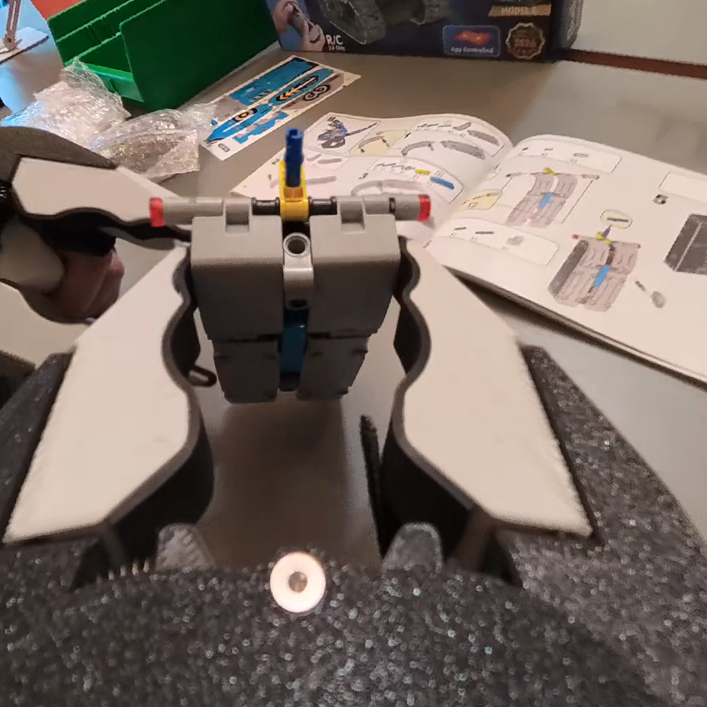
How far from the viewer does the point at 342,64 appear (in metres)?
0.457

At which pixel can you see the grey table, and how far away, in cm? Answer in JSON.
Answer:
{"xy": [644, 97], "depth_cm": 32.2}

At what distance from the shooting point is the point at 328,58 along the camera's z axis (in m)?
0.473

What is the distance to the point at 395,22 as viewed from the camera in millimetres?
408

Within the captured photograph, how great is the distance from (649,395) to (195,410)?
0.656ft

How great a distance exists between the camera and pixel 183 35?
0.441 meters

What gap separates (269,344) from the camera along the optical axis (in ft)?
0.492

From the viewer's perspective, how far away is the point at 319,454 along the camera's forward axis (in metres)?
0.223

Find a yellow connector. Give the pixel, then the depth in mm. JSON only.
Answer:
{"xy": [292, 204], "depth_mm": 122}

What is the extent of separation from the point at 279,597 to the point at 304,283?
0.260 feet

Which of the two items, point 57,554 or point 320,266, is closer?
point 57,554

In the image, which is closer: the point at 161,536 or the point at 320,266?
the point at 161,536

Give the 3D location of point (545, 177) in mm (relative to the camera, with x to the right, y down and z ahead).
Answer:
(113, -107, 276)

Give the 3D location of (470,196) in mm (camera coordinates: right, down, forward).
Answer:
(73, -102, 291)

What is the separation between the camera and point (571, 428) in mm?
81

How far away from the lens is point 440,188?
29.0 cm

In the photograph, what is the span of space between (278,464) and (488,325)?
150mm

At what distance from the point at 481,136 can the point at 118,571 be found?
12.83 inches

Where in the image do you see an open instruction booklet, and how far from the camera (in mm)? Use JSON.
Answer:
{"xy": [615, 245], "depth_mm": 247}

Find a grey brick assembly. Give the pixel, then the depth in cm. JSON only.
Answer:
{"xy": [248, 275], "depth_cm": 11.8}

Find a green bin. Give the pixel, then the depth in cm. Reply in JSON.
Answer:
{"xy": [171, 38], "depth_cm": 43.3}

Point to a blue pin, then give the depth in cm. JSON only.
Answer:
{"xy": [292, 151], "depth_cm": 11.5}
